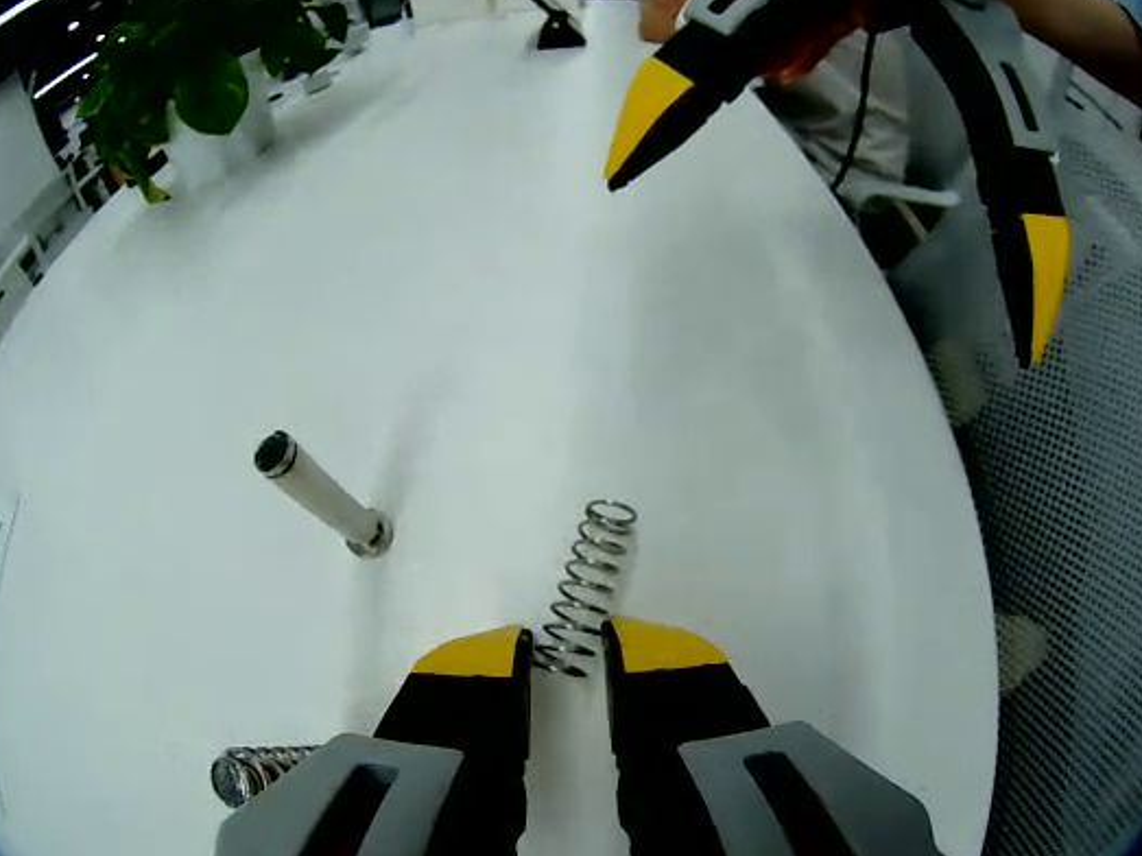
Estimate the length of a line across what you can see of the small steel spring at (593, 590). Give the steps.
Actual size ≈ 1.8 cm
Edges: (561, 578), (617, 599)
Size in pixels = √((617 − 561)² + (599 − 578)²) = 60 px
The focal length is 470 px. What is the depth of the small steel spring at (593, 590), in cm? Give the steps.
Distance = focal length × actual size ÷ size in pixels = 470 × 1.8 ÷ 60 = 14.1 cm
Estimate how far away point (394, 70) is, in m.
0.537
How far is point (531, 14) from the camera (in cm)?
81.1
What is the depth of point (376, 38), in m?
0.865
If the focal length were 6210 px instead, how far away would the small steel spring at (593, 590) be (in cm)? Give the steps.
Distance = focal length × actual size ÷ size in pixels = 6210 × 1.8 ÷ 60 = 186.3 cm
